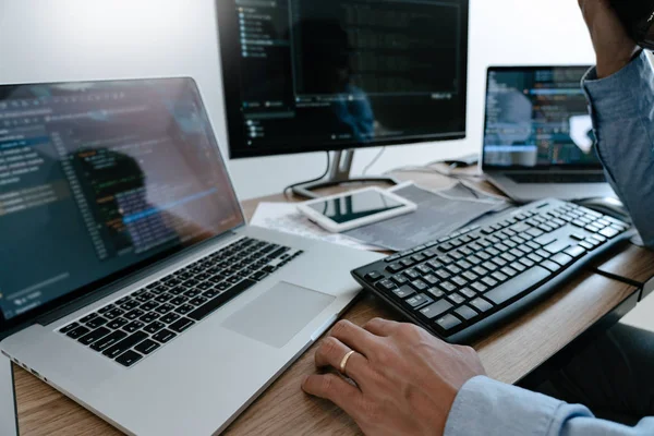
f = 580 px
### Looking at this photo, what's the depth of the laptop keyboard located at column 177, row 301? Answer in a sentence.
Relative to the camera, the laptop keyboard located at column 177, row 301 sits at a depth of 0.624m.

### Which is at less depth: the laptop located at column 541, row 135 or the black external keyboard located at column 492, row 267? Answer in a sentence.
When the laptop located at column 541, row 135 and the black external keyboard located at column 492, row 267 are compared by distance to the camera, the closer is the black external keyboard.

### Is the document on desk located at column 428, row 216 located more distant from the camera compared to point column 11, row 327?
yes

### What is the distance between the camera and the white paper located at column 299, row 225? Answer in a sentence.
From the lens, the white paper located at column 299, row 225 is about 0.877m away.

